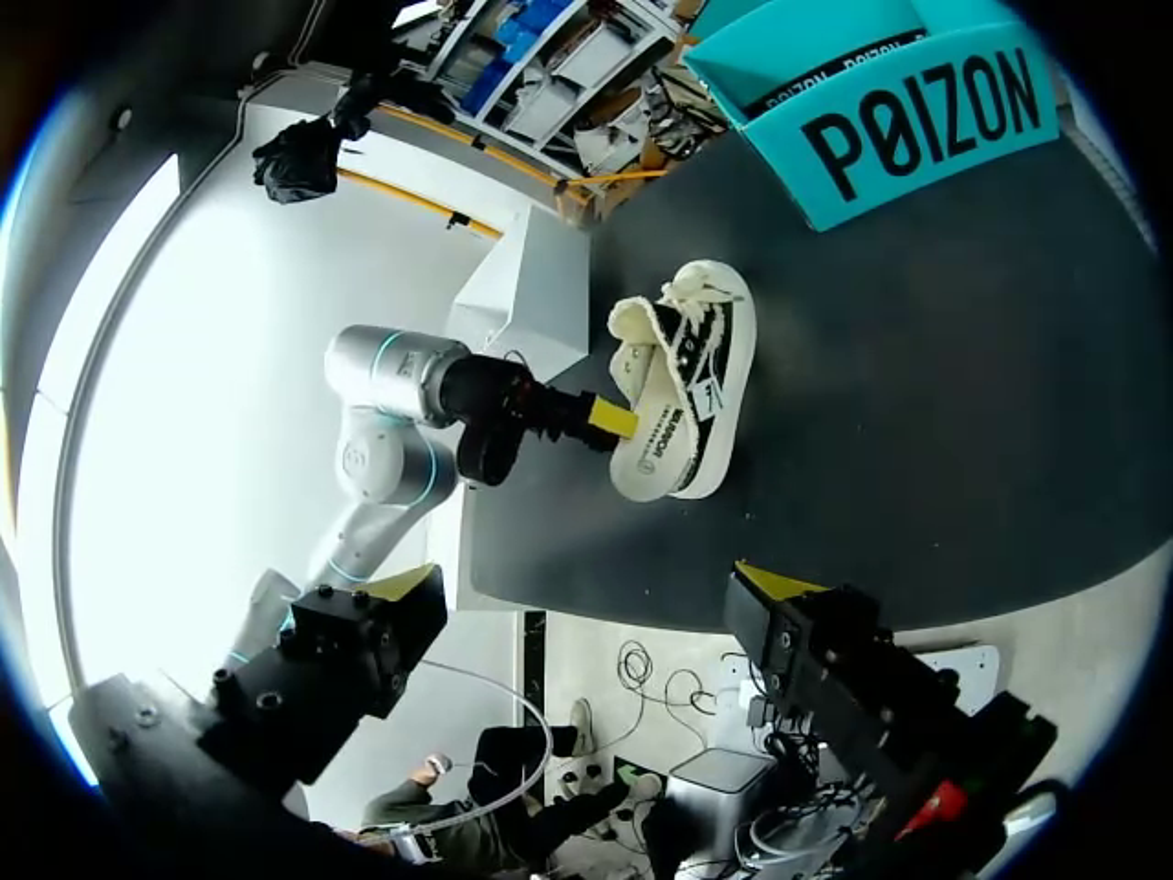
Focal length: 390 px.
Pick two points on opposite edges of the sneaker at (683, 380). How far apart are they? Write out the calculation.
Real size: about 12.9 cm
Opposite edges: (617, 382), (747, 380)
Size in the image = sqrt((747 - 617)^2 + (382 - 380)^2) = 130 px
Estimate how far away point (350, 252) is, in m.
1.484
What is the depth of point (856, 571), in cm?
23.5
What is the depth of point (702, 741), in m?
0.945
